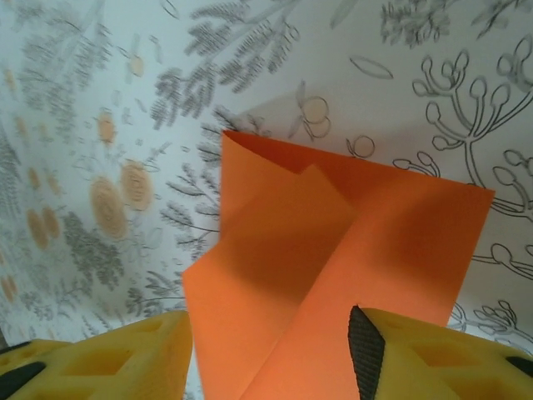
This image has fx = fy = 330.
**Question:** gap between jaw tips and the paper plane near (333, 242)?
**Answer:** That's about 31 mm.

